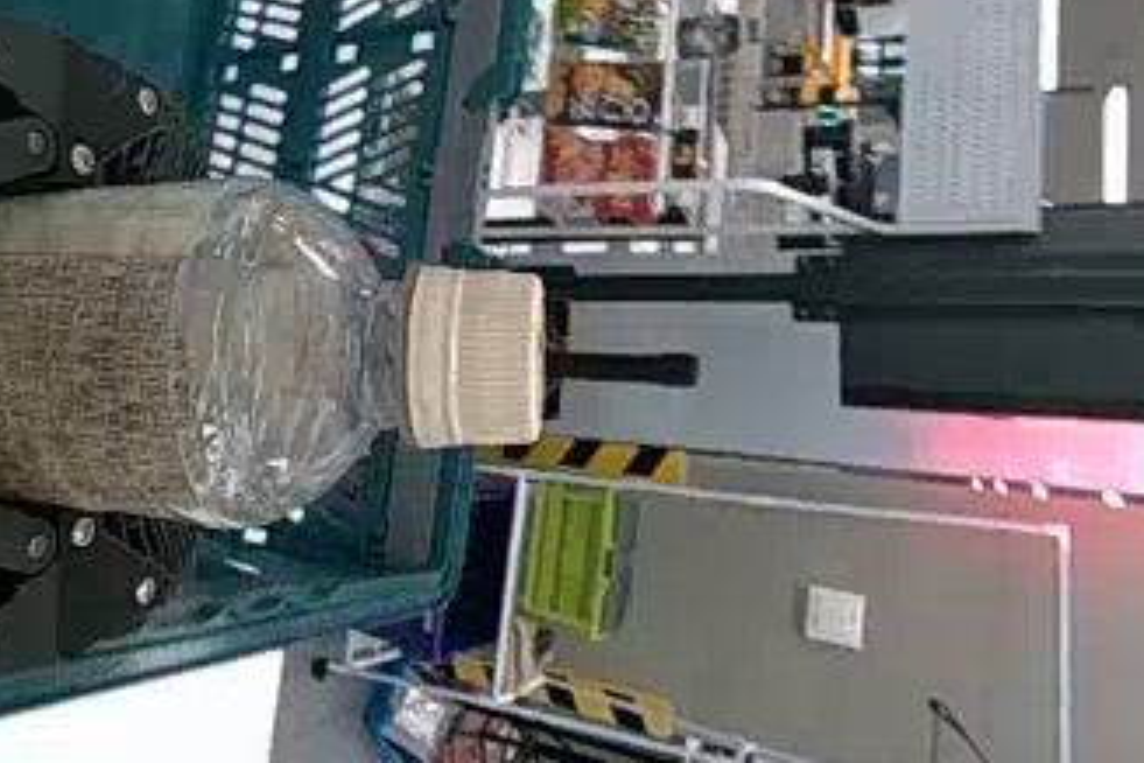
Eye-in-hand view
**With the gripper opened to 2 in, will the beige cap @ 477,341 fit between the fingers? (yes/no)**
Yes.

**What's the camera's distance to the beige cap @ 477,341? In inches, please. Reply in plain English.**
From the viewpoint of this photo, the beige cap @ 477,341 is 5.3 in away.

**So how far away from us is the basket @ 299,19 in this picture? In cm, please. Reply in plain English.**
The estimated depth of the basket @ 299,19 from the camera is 48.5 cm.

